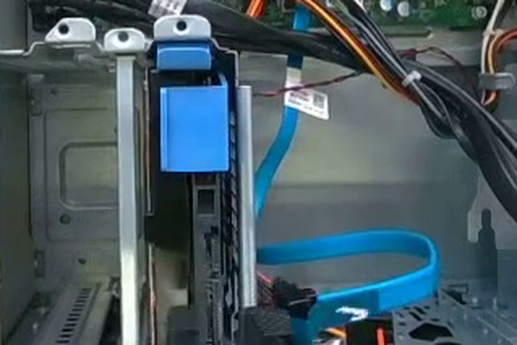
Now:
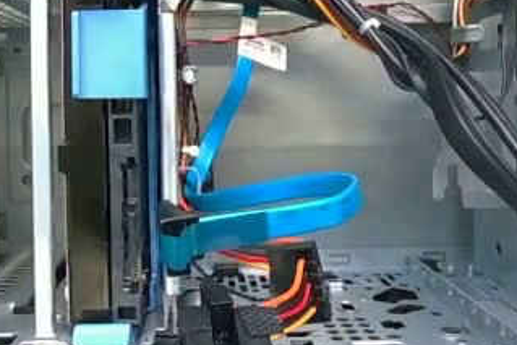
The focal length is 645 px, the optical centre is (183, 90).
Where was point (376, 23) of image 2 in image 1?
[418, 75]
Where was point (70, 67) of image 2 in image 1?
[158, 141]
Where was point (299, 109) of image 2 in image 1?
[329, 147]
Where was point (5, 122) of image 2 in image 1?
[43, 162]
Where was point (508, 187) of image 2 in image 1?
out of view
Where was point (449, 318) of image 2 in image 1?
out of view
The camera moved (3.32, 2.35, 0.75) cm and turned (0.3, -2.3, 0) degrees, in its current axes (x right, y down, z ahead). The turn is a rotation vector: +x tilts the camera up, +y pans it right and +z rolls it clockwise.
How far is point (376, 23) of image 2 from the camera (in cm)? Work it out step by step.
In image 1: (418, 75)
Lens distortion: small
Corrected for the turn = (418, 75) rotated by (-0.3, 2.3, 0) degrees = (448, 78)
Disparity in x = 448 − 376 = 72 px
Pixels from centre = 448 − 183 = 265 px
Depth = (focal length × move right − pixels from centre × move ahead) ÷ disparity = (645 × 3.32 − 265 × 0.75) ÷ 72 = (2141.4 − 198.75) ÷ 72 = 1942.65 ÷ 72 = 27.0 cm
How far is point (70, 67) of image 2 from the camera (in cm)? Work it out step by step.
In image 1: (158, 141)
Lens distortion: small
Corrected for the turn = (158, 141) rotated by (-0.3, 2.3, 0) degrees = (184, 144)
Disparity in x = 184 − 70 = 114 px
Pixels from centre = 184 − 183 = 1 px
Depth = (focal length × move right − pixels from centre × move ahead) ÷ disparity = (645 × 3.32 − 1 × 0.75) ÷ 114 = (2141.4 − 0.75) ÷ 114 = 2140.65 ÷ 114 = 18.8 cm
